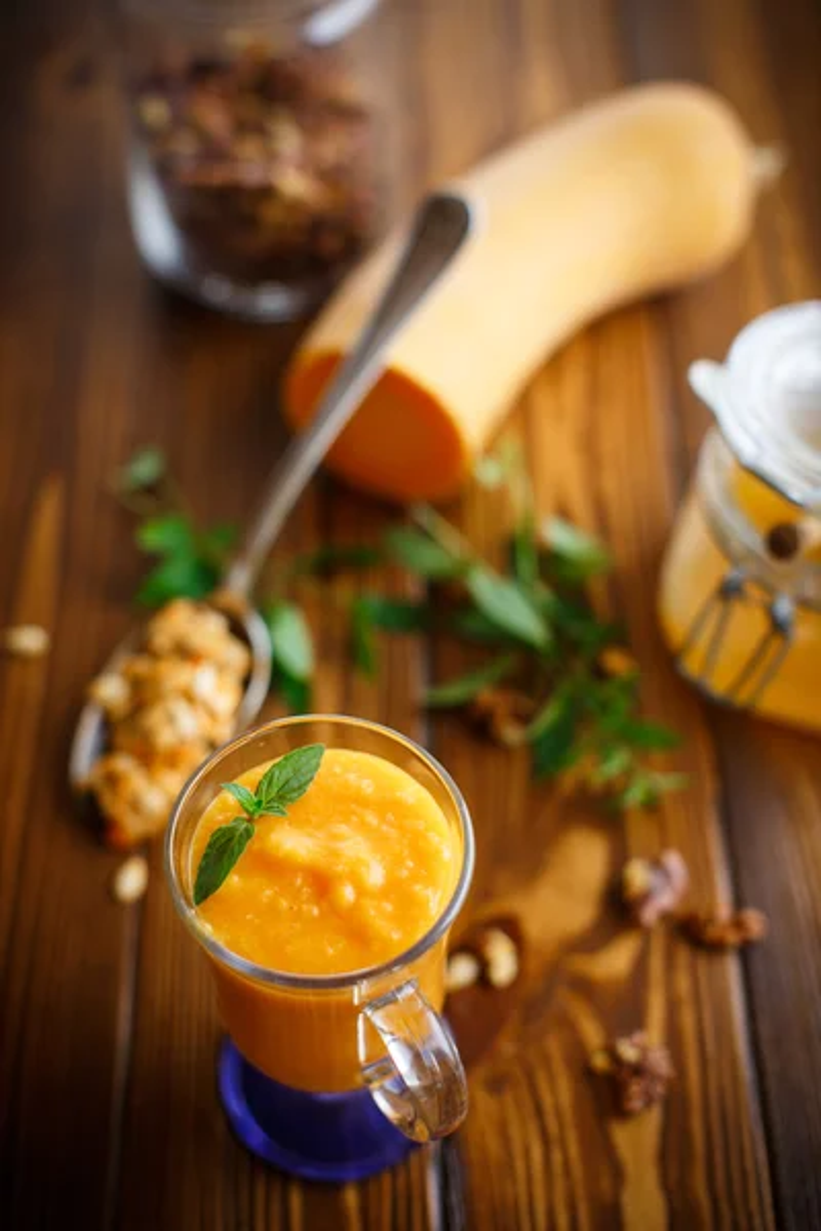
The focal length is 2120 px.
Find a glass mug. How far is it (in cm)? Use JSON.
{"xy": [331, 1024], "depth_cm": 46.8}
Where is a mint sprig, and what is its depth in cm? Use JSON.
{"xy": [253, 809], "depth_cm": 46.1}
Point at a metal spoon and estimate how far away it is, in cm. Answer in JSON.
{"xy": [302, 464], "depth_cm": 59.3}
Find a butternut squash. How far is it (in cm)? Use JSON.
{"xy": [532, 278], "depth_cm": 62.8}
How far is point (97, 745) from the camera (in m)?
0.573
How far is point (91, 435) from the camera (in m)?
0.640
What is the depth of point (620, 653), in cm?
59.9
